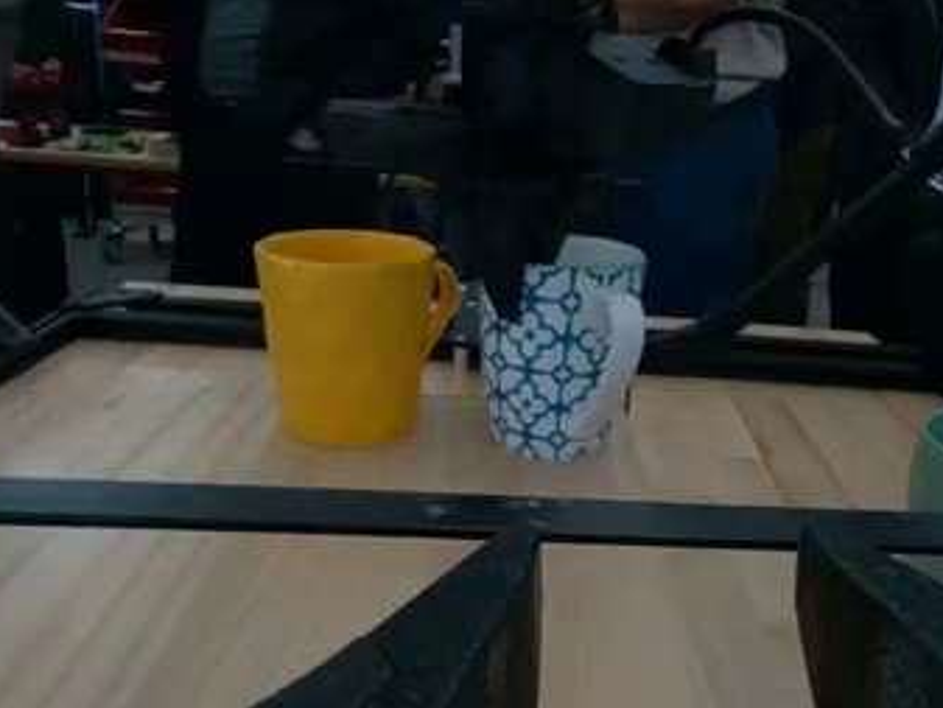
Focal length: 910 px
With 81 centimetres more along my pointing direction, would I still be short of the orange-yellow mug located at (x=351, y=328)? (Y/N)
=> N
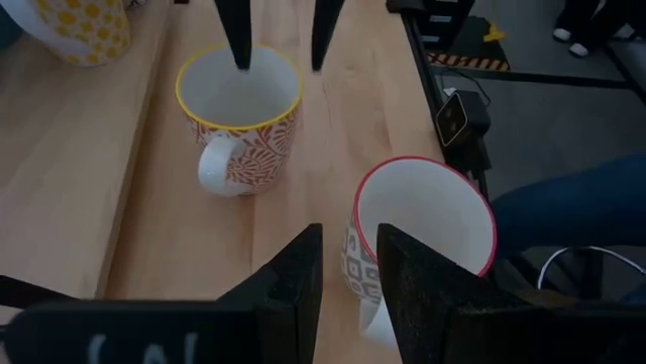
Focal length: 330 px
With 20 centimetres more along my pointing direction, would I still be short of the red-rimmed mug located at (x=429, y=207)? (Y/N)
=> N
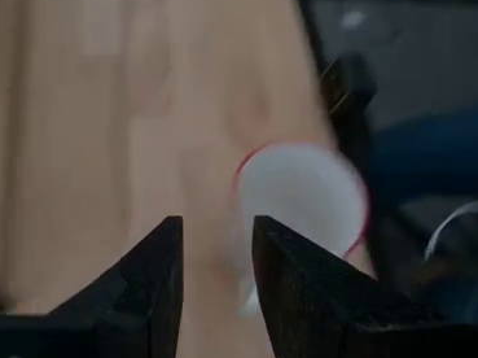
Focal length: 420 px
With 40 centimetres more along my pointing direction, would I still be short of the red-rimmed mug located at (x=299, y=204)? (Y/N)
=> N
